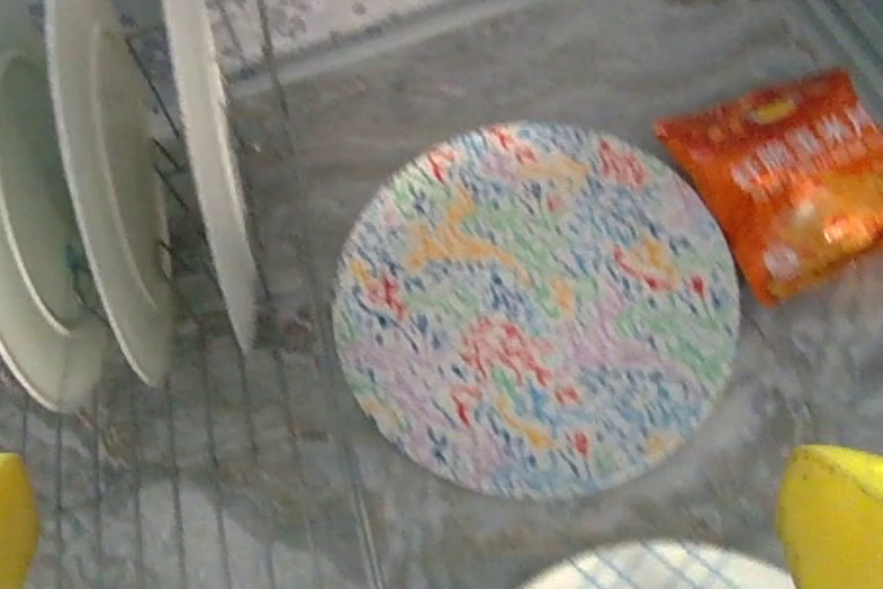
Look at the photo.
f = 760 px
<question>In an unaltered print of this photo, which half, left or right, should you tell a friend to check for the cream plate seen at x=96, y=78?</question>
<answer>Left</answer>
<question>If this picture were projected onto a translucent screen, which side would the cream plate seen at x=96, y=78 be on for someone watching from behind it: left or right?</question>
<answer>Right</answer>
